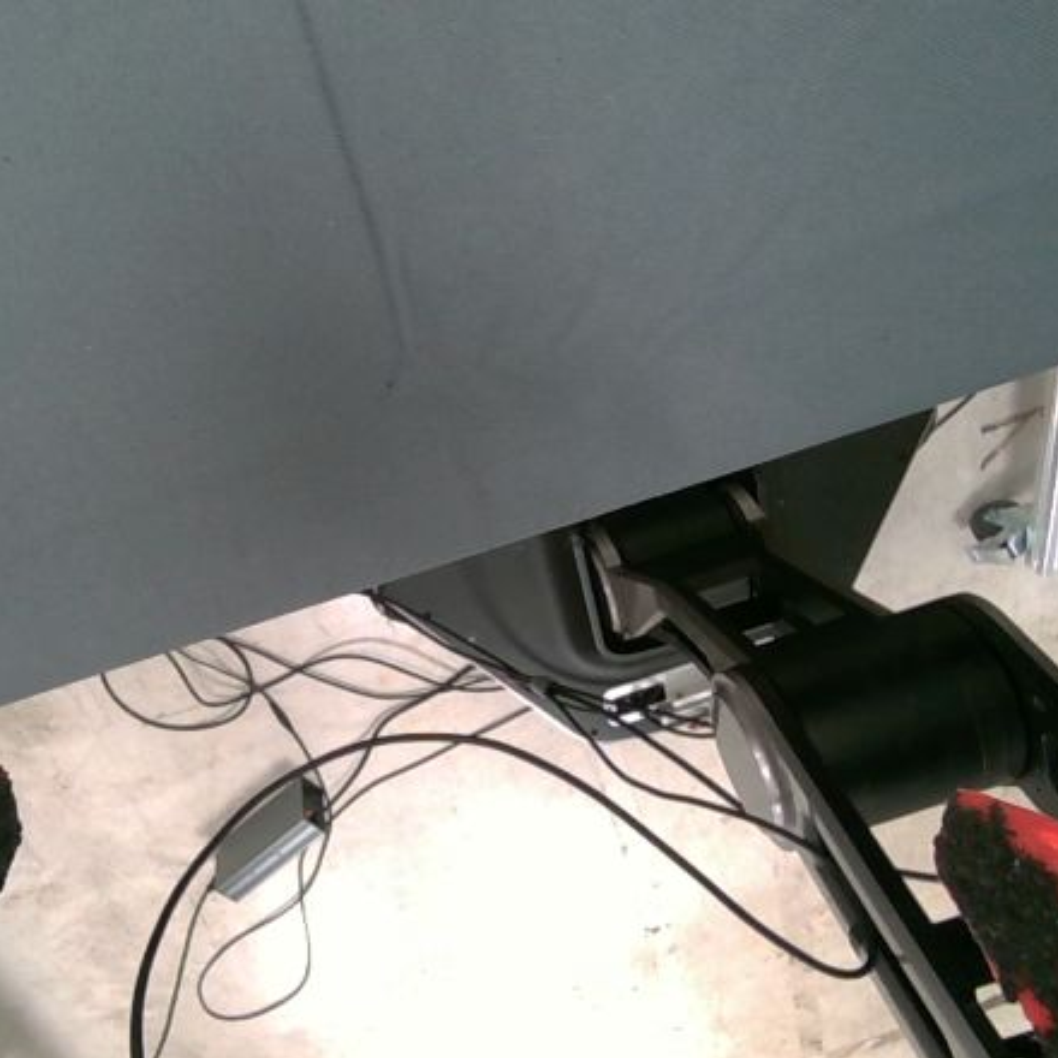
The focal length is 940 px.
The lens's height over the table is 0.266 m.
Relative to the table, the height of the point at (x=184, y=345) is 0.000 m.
